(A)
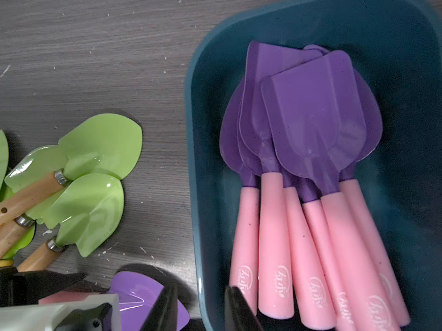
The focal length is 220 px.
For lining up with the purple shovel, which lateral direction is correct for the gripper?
right
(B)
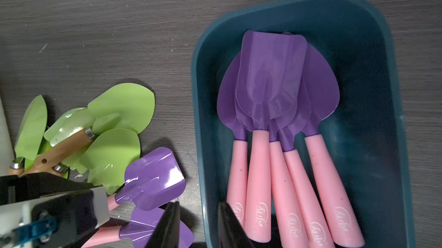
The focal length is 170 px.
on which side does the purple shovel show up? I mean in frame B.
right
